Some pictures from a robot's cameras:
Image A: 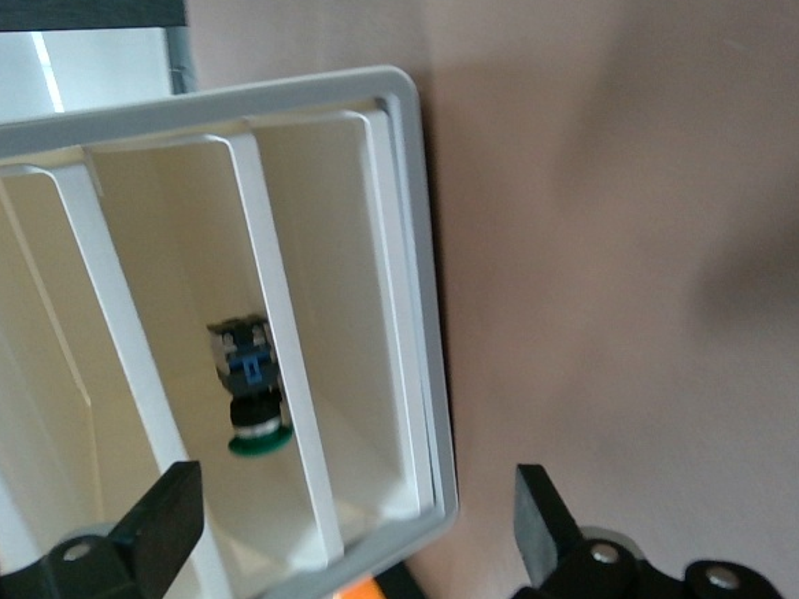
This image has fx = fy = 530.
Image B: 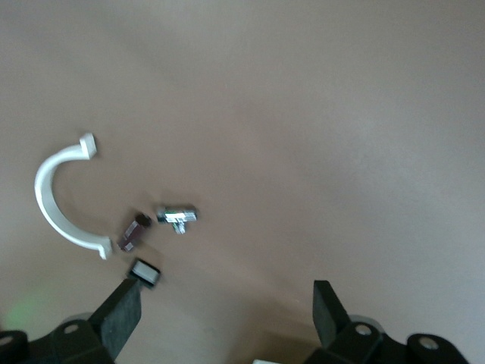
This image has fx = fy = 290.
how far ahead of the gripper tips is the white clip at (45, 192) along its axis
Along the tool axis, the white clip at (45, 192) sits beyond the tool tip by 10.9in.
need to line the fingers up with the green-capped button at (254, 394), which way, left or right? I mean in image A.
The lateral correction needed for the green-capped button at (254, 394) is to the left.
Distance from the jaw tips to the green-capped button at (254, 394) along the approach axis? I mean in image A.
The along-axis distance from the fingertips to the green-capped button at (254, 394) works out to 5.5in.
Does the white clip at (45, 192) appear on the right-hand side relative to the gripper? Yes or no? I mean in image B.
No.
